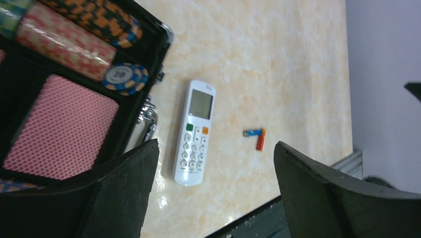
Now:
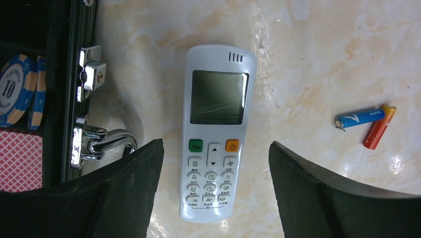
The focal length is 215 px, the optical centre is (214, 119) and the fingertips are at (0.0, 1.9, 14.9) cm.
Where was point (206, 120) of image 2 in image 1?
[195, 114]
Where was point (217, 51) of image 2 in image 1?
[202, 83]
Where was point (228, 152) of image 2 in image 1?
[203, 134]
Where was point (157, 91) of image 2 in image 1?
[168, 100]
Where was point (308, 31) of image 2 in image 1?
[230, 88]
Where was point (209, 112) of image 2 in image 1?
[196, 111]
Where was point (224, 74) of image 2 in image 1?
[204, 94]
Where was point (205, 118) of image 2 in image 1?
[195, 113]
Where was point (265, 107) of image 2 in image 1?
[215, 120]
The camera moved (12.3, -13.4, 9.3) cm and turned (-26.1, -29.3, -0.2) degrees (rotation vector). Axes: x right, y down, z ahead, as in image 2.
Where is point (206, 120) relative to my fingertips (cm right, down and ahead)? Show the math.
Same point in image 1: (195, 114)
Lens distortion: small
With the camera's turn undone = (195, 114) rotated by (26.1, 29.3, 0.2) degrees = (319, -1)
Disparity in y = -1 - 120 = -121 px
Pixels from centre = -1 - 119 = -120 px
Depth = (focal length * move down - pixels from centre * move ahead) / disparity = (215 * (-13.4) - (-120) * 9.3) / (-121) = (-2881 - (-1116)) / (-121) = -1765 / (-121) = 14.6 cm
Right of the camera = (x - centre x) * depth / focal length = (206 - 214) * 14.6 / 215 = -0.5 cm
Down from the camera = (y - centre y) * depth / focal length = (120 - 119) * 14.6 / 215 = 0.1 cm
From the fingertips = (right, down, depth) - fingertips = (-0.5, 0.1, 14.6) - (0.0, 1.9, 14.9) = (-0.5, -1.8, -0.3) cm
Between the fingers? maybe
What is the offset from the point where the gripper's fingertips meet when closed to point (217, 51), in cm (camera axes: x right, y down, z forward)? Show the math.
Same point in image 1: (202, 83)
Lens distortion: small
With the camera's turn undone = (202, 83) rotated by (26.1, 29.3, 0.2) degrees = (334, -51)
Disparity in x = 334 - 217 = 117 px
Pixels from centre = 334 - 214 = 120 px
Depth = (focal length * move right - pixels from centre * move ahead) / disparity = (215 * 12.3 - 120 * 9.3) / 117 = (2644.5 - 1116) / 117 = 1528.5 / 117 = 13.1 cm
Right of the camera = (x - centre x) * depth / focal length = (217 - 214) * 13.1 / 215 = 0.2 cm
Down from the camera = (y - centre y) * depth / focal length = (51 - 119) * 13.1 / 215 = -4.1 cm
From the fingertips = (right, down, depth) - fingertips = (0.2, -4.1, 13.1) - (0.0, 1.9, 14.9) = (0.2, -6.0, -1.8) cm
Between the fingers? no
